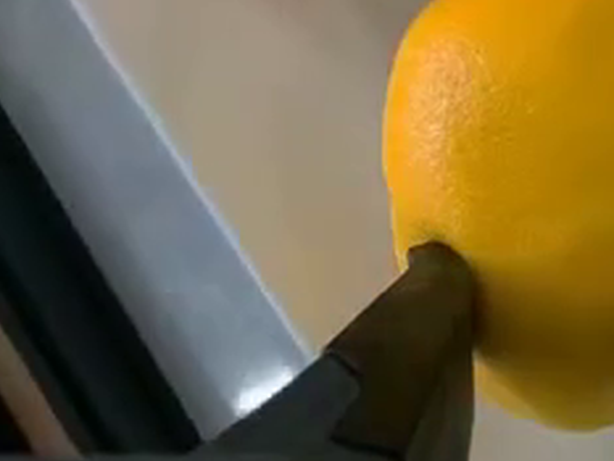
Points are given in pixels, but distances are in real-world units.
* **Euclidean distance the spot at (599, 441) to the spot at (1, 309):** 148 mm.
* **the spot at (386, 359) z-depth:** 75 mm.
* **the spot at (11, 140) depth estimate:** 233 mm.
